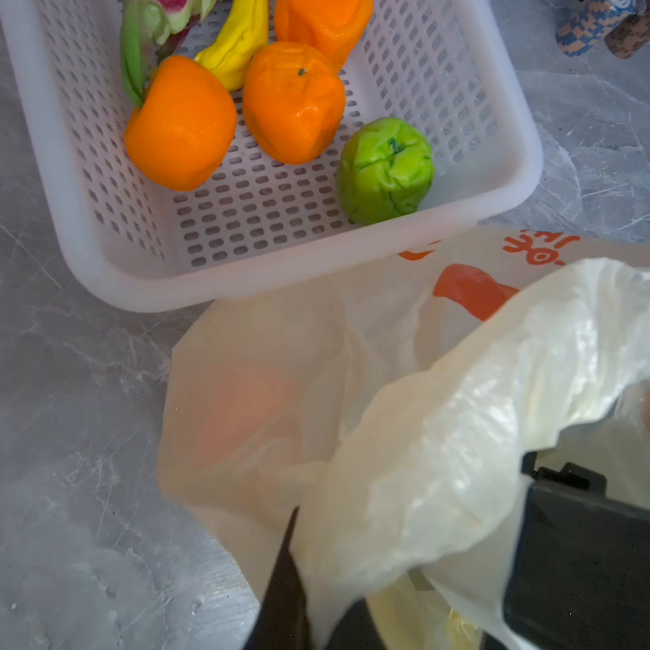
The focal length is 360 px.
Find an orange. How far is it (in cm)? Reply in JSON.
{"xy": [181, 129], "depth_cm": 21.8}
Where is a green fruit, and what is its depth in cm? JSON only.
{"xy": [387, 170], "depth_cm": 24.0}
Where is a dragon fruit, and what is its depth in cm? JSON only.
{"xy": [144, 52], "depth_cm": 23.2}
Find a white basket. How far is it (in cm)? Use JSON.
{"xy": [159, 249], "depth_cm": 24.3}
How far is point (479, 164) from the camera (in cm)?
24.1
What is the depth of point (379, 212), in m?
0.256
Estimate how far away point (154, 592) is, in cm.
23.3
